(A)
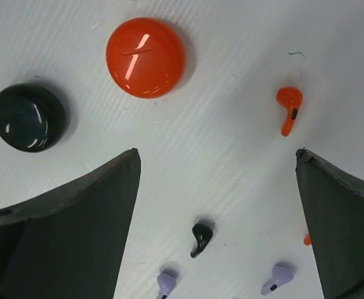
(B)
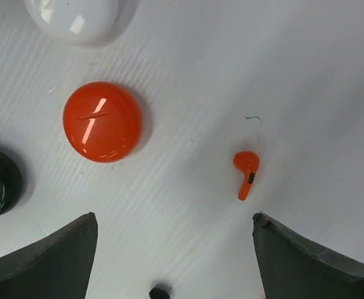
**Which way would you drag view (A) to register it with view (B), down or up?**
down

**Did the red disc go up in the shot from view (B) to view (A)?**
yes

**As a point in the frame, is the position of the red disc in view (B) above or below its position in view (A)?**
below

